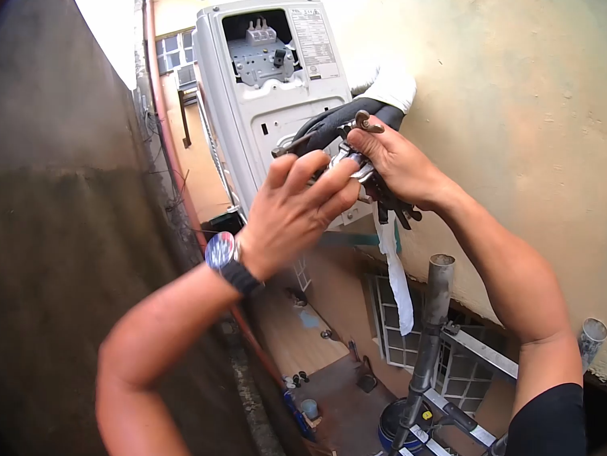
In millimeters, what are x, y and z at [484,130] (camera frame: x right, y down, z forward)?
(293, -162, 302)

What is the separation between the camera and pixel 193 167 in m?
2.26

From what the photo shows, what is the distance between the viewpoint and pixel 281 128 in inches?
13.62

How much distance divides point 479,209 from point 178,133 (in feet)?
8.77

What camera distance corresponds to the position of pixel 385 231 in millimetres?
412

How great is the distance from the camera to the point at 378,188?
1.034 feet

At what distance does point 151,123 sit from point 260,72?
2228 millimetres

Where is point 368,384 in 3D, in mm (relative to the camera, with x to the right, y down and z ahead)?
(930, 2354, 3084)

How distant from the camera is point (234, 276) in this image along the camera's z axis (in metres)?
0.24

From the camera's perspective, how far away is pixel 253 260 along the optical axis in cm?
26.0

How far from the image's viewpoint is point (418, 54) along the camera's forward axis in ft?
1.10

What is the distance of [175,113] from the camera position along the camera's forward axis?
2140mm

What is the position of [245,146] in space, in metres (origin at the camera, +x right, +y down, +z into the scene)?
(-0.083, -0.115, 0.329)

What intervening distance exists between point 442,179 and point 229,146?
0.934 ft

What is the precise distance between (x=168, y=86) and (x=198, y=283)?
278.0 centimetres

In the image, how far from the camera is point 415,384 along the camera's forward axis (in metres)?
0.61
